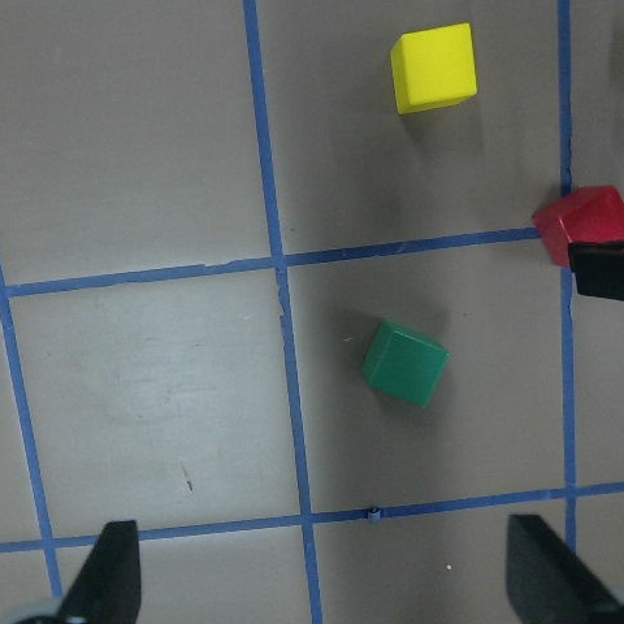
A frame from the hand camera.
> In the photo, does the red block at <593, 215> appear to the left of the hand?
No.
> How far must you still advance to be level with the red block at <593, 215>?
About 0.302 metres.
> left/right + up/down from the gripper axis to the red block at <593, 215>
Right: 0.225 metres, up: 0.098 metres.
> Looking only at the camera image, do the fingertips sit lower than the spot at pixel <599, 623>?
No.
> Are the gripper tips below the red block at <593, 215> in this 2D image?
Yes.
